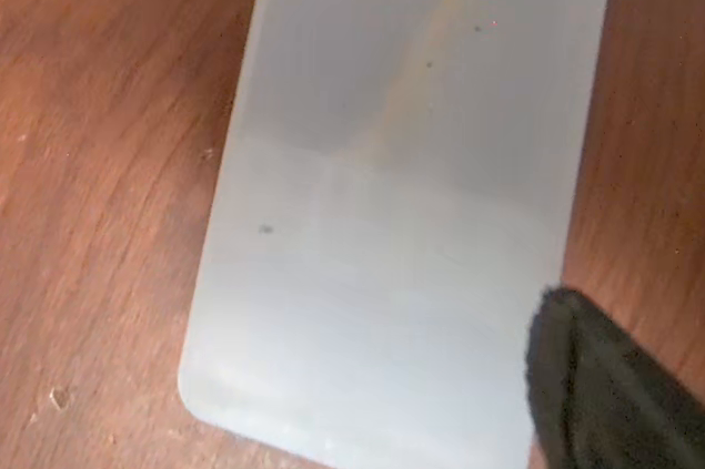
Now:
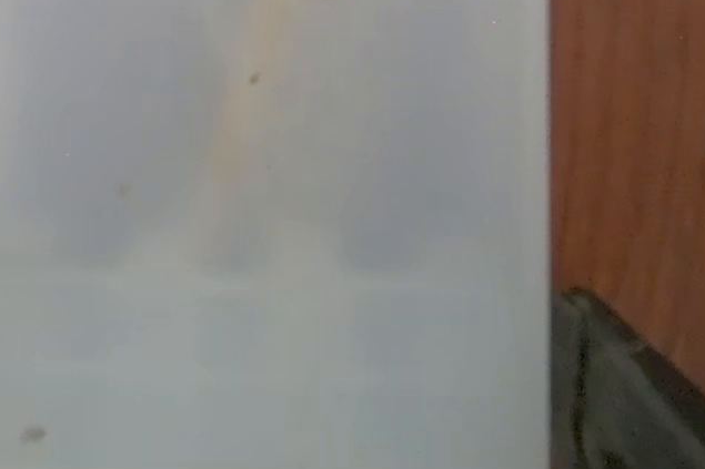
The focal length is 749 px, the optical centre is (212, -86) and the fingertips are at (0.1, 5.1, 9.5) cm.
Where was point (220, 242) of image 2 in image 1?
[391, 150]
